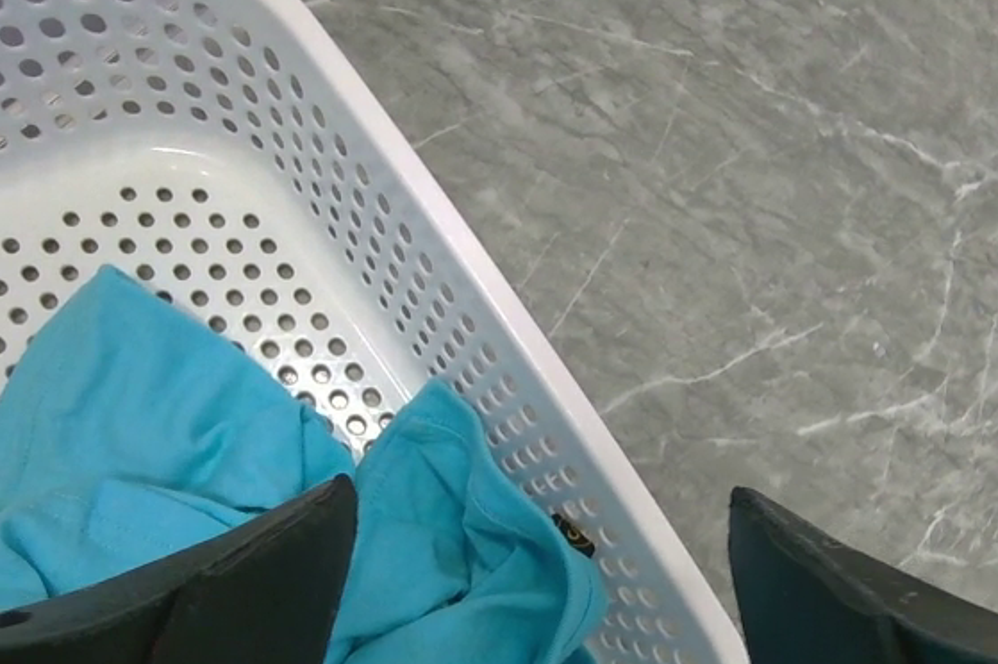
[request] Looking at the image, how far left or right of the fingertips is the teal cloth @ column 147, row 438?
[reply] 13.7 centimetres left
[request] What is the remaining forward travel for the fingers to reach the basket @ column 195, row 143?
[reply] ~16.8 centimetres
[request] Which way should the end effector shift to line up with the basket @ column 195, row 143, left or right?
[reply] left
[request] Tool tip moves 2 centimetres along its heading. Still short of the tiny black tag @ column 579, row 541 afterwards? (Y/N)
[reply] Y
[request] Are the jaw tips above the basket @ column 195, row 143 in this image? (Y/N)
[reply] N
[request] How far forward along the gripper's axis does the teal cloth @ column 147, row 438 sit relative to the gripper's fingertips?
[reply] ~6.1 centimetres
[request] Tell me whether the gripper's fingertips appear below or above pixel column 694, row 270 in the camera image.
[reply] below
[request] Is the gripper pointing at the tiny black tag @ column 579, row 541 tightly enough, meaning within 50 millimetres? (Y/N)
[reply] N
